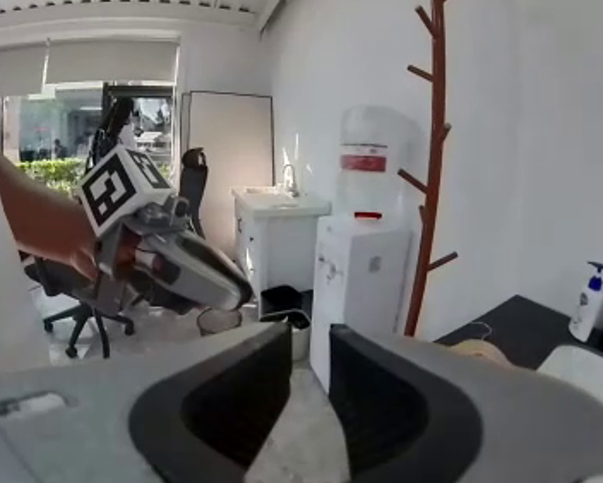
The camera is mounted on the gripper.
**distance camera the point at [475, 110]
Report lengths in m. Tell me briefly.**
Relative to the camera, the point at [475, 110] sits at a depth of 0.640 m.

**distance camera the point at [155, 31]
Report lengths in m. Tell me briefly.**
Relative to the camera, the point at [155, 31] sits at a depth of 2.328 m.

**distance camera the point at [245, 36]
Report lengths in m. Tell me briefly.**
Relative to the camera, the point at [245, 36] sits at a depth of 2.669 m.

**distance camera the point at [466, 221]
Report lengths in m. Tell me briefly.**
Relative to the camera, the point at [466, 221] sits at a depth of 0.751 m.

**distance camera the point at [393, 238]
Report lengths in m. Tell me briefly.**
Relative to the camera, the point at [393, 238] sits at a depth of 0.966 m.

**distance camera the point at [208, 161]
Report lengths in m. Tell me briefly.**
Relative to the camera, the point at [208, 161] sits at a depth of 2.563 m.

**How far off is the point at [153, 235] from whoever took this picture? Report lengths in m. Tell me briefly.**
The point at [153, 235] is at a depth of 0.224 m.

